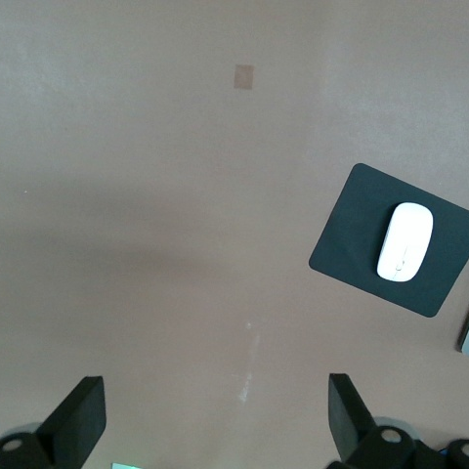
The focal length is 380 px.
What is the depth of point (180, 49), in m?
0.491
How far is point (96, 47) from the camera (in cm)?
49.4
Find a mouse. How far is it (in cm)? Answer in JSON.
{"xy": [407, 238], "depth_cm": 50.7}
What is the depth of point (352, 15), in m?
0.475
